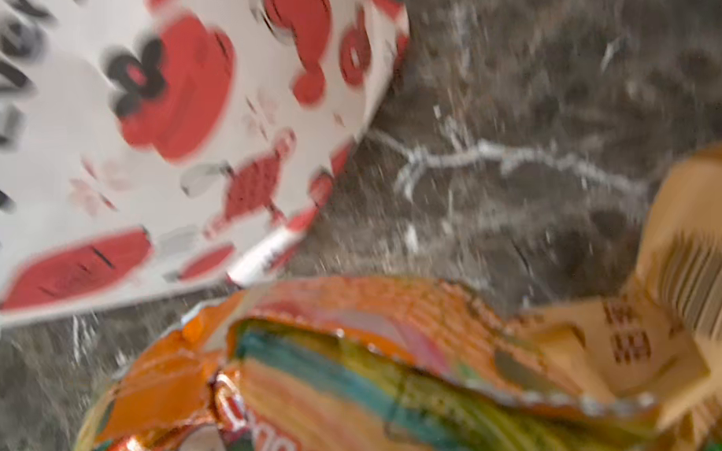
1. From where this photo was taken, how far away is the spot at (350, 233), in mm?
365 millimeters, roughly.
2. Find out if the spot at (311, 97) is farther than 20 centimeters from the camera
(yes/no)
Yes
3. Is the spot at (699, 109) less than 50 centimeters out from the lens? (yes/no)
Yes
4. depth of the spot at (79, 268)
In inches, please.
Looks like 8.5 inches.
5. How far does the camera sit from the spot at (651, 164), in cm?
Around 27.4 centimeters.
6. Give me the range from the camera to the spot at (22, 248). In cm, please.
Estimated at 18.8 centimeters.
